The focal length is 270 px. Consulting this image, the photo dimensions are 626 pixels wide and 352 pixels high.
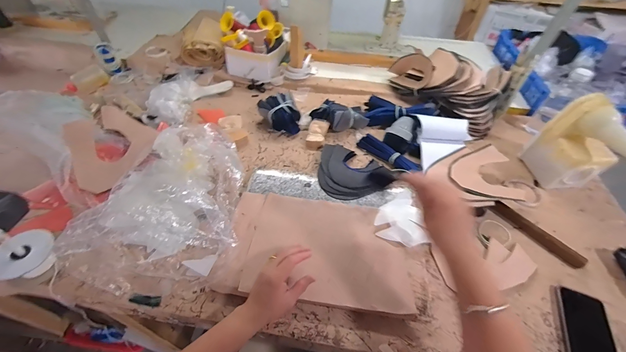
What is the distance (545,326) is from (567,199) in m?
0.34

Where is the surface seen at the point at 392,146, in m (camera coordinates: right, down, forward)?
(0.217, -0.081, 0.733)

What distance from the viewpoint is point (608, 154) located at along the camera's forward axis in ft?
1.97

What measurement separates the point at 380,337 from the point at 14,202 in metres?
0.81

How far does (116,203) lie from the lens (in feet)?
1.84

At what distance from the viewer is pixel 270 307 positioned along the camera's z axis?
0.42 meters

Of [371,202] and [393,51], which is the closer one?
[371,202]

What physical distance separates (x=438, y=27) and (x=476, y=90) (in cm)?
167.7

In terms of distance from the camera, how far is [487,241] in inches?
22.78

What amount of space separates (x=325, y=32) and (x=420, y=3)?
1436 mm

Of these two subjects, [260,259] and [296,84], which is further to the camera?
[296,84]

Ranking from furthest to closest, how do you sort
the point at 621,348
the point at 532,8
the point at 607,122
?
the point at 532,8 > the point at 607,122 > the point at 621,348

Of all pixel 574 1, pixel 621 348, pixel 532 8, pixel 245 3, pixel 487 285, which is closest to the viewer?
pixel 487 285

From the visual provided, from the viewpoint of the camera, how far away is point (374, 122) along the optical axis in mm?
823

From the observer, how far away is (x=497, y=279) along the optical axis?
1.731 feet

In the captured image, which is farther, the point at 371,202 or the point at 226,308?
the point at 371,202

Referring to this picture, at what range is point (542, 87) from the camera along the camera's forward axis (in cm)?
89.7

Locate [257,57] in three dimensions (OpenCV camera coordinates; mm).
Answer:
(-183, -388, 880)

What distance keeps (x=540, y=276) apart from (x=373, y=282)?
0.34 metres

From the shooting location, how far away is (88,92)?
903 mm

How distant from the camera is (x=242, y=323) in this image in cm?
40.7

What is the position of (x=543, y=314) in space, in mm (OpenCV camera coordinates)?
(420, 251, 488)

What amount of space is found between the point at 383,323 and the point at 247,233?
0.995 ft
